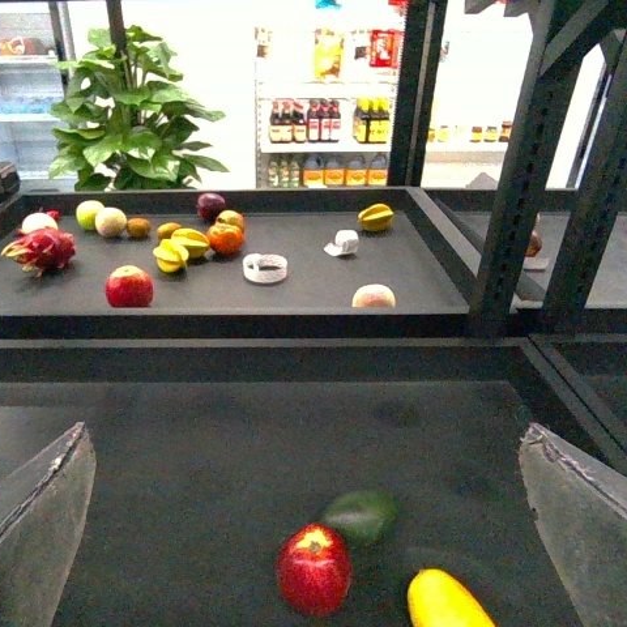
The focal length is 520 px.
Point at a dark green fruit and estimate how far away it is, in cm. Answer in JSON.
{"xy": [359, 516], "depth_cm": 57.4}
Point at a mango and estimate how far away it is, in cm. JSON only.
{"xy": [447, 602], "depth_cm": 48.9}
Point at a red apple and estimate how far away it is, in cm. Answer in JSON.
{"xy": [314, 568], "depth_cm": 50.2}
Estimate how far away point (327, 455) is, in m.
0.716
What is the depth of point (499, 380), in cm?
84.7
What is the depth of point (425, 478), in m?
0.677
